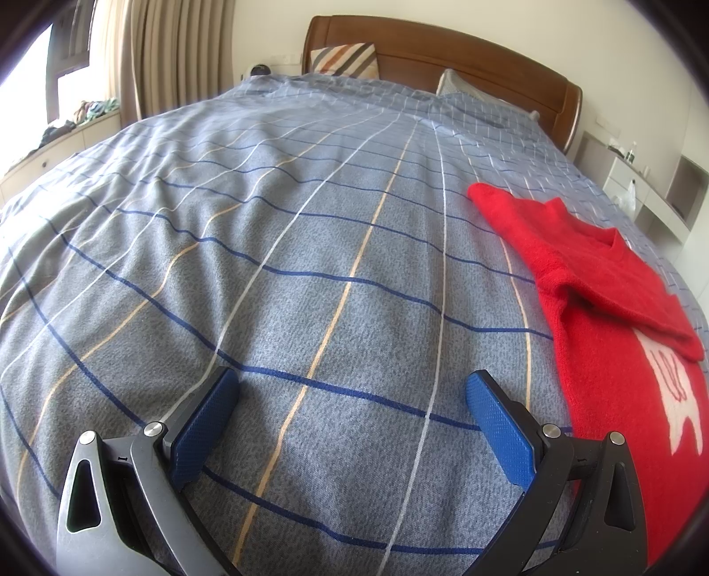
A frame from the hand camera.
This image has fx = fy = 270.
pixel <188, 207> distance to camera:
0.16 m
pixel <214, 438> distance to camera:
0.07 m
estimated depth of pixel <337, 243>:
0.15 m
est. distance pixel <118, 347> to pixel <214, 438>:
0.06 m
measured depth of pixel <358, 169>:
0.23 m
pixel <331, 448>–pixel <188, 207> distance:
0.17 m
camera range to pixel <118, 347>:
0.08 m
